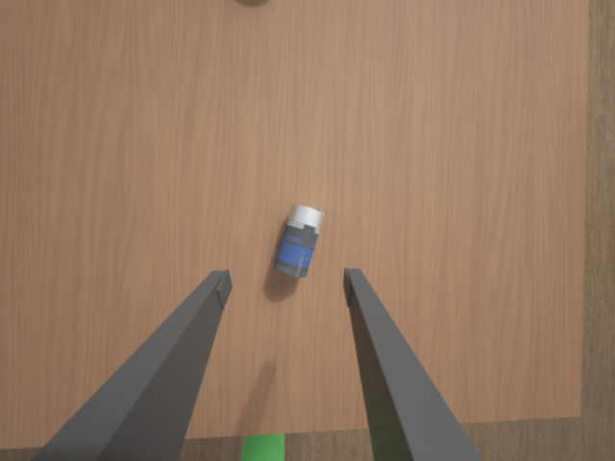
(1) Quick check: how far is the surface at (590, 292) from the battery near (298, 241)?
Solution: 175.0 cm
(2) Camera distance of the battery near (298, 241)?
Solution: 16.3 cm
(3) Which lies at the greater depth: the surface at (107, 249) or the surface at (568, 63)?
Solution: the surface at (568, 63)
